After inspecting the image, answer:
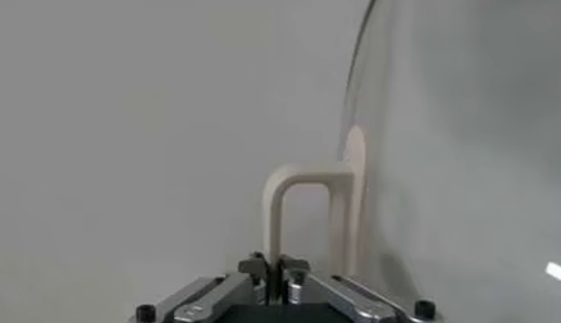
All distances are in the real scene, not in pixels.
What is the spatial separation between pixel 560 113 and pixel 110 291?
2.029 ft

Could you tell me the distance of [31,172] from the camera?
0.580m

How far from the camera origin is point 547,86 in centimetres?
26.3

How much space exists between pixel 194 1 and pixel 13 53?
0.252m

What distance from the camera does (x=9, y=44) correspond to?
532 millimetres

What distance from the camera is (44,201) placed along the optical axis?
59.3cm

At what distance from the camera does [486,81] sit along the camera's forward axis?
33.1cm

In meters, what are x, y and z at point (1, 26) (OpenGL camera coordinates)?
(-0.366, 0.177, -0.524)

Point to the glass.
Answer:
(504, 155)

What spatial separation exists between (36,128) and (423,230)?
51.7 cm

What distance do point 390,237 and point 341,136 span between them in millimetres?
149

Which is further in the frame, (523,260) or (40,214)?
(40,214)

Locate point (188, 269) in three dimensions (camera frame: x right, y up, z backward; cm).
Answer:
(-14.1, -16.5, -63.2)

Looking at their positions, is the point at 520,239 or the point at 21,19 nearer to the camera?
the point at 520,239

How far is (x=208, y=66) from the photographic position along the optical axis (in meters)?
0.559

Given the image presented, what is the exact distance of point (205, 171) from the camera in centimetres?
59.5

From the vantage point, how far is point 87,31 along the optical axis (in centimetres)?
53.7

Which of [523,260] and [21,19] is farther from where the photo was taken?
[21,19]
